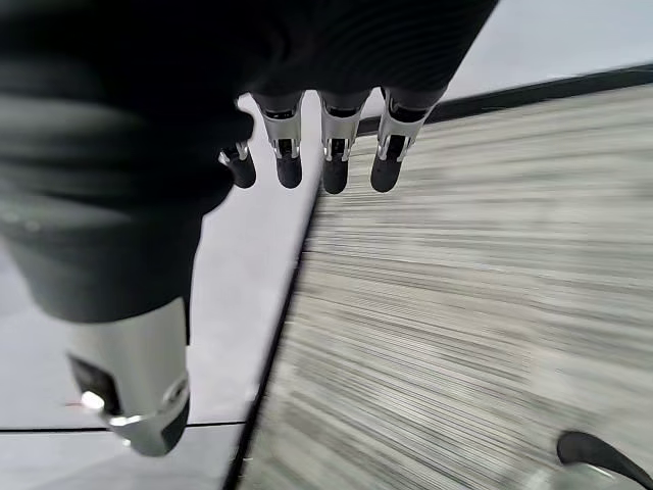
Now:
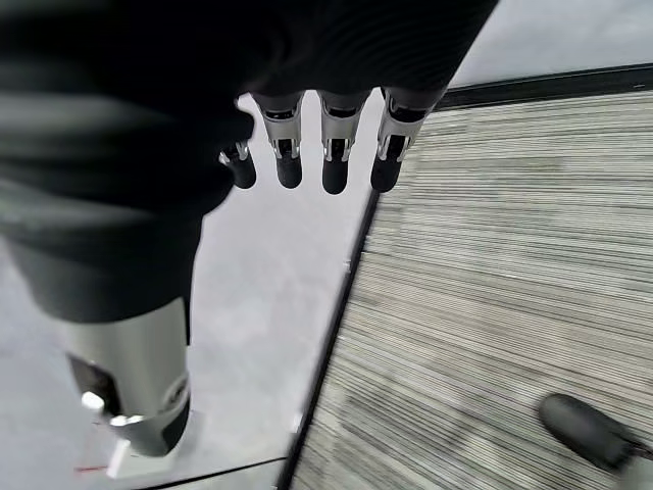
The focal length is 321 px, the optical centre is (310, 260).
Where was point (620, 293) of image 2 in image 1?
[481, 269]
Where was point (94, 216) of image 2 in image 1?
on the gripper
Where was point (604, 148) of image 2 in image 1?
[475, 158]
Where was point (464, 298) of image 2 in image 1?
[378, 282]
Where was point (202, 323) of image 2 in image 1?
hidden
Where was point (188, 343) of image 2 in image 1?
on the gripper
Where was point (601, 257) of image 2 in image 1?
[469, 243]
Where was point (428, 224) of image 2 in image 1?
[354, 225]
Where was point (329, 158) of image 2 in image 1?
on the gripper
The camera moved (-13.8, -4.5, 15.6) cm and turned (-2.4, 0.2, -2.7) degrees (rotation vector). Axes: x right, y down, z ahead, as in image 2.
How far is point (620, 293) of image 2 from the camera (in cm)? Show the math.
In image 1: (481, 269)
Lens distortion: small
Without the rotation = (481, 269) rotated by (2.4, -0.2, 2.7) degrees = (479, 264)
Shift in x = 479 - 620 = -141 px
Pixels from centre = 479 - 310 = 169 px
Depth = (focal length · move right - pixels from centre · move ahead) / shift = (321 · (-13.8) - 169 · 15.6) / (-141) = (-4429.8 - 2636.4) / (-141) = -7066.2 / (-141) = 50.1 cm
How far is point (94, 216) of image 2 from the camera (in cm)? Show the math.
In image 1: it moves with the camera, so can't triangulate
Depth by eye ≈ 5.7 cm
